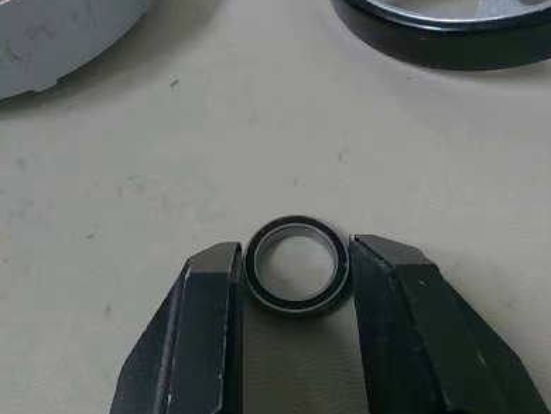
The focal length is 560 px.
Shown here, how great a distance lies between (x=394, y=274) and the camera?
80 millimetres

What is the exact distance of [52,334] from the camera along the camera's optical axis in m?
0.103

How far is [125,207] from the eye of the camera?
4.60 inches

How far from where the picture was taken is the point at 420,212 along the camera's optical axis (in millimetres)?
110

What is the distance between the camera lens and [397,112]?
4.84 inches

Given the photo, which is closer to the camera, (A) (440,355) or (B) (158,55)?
(A) (440,355)

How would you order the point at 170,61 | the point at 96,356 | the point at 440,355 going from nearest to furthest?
the point at 440,355 → the point at 96,356 → the point at 170,61

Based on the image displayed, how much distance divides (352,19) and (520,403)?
3.54 inches

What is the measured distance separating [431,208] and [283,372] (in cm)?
4.2

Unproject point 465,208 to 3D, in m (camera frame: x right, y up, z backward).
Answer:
(0.036, 0.000, -0.109)

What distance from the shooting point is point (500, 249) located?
0.105 metres

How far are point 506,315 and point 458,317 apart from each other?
30 mm

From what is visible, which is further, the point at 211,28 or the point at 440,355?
the point at 211,28

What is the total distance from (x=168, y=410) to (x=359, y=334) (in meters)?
0.046

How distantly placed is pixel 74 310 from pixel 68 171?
0.034 meters

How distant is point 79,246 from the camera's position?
0.370 ft

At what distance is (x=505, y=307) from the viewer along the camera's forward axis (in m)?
0.099

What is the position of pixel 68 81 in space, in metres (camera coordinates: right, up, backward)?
(-0.053, 0.032, -0.138)

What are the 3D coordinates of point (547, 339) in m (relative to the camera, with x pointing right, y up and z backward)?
(0.045, -0.022, -0.096)

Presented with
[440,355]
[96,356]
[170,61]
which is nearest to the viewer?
[440,355]

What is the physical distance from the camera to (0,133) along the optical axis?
131mm

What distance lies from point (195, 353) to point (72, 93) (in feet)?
0.301

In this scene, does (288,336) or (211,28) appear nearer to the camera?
(288,336)
